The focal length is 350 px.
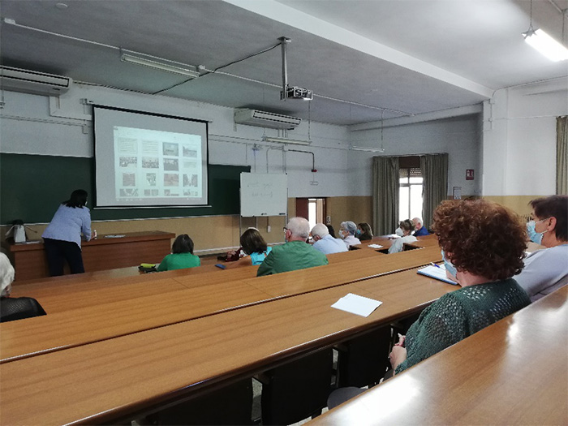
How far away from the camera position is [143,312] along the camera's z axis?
1.46 metres

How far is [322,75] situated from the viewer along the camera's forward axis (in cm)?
538

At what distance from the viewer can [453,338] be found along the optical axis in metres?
1.04

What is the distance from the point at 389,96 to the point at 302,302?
6.05 meters

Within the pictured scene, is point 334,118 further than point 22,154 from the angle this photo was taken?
Yes

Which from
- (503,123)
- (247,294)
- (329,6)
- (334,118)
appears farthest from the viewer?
(334,118)

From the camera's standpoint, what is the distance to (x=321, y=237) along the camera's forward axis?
4320 mm

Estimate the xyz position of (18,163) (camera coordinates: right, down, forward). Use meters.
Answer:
(-3.99, -0.74, 5.28)

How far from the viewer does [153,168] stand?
259 inches

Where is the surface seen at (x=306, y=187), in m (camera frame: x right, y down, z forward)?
(0.58, -0.65, 9.14)

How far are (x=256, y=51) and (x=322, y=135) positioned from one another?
202 inches

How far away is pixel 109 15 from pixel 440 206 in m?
3.76

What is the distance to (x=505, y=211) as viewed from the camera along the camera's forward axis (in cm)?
122

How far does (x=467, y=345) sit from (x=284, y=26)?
367cm

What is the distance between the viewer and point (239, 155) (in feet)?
25.8

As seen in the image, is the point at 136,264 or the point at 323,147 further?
the point at 323,147

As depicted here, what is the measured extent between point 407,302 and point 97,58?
5.03m

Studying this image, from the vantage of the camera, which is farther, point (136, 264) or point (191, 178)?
point (191, 178)

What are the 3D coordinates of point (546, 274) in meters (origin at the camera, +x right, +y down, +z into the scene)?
(1.27, 0.30, 1.70)

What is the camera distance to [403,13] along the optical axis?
3760 millimetres

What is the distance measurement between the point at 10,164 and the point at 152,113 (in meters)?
2.35

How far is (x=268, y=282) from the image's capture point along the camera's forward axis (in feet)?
6.42

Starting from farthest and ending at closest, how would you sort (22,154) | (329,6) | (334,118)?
1. (334,118)
2. (22,154)
3. (329,6)
